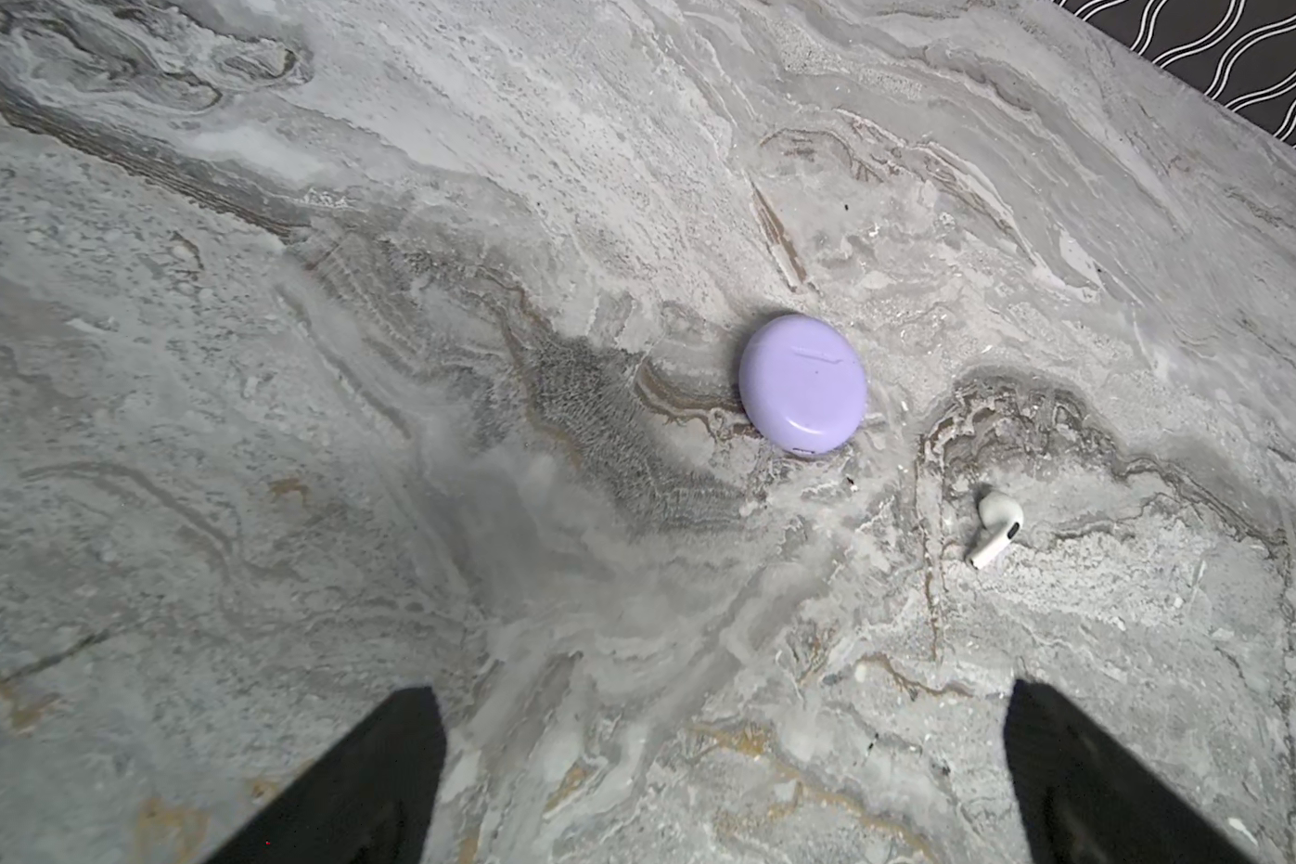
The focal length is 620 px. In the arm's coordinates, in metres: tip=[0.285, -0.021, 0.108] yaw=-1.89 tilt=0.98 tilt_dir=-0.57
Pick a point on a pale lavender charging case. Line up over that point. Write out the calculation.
Pale lavender charging case: pixel (803, 383)
Spot straight below the gripper: (602, 718)
Gap right in the picture ≈ 0.060 m
Gap up in the picture ≈ 0.100 m
Picture right, in the arm's axes = (cos(yaw), sin(yaw)) = (cos(-1.89), sin(-1.89)) = (-0.314, -0.949)
Picture up, in the arm's axes = (-sin(yaw), cos(yaw)) = (0.949, -0.314)
Move = gap right × picture right + gap up × picture up = 0.060 × (-0.314, -0.949) + 0.100 × (0.949, -0.314) = (0.076, -0.088) m
Goal = tip + move = (0.285, -0.021) + (0.076, -0.088) = (0.361, -0.109) m
Length of the move = √(0.076² + (-0.088)²) = 0.116 m
Lined up before the move (within 0.02 m)? 0.116 ≥ 0.02, so no
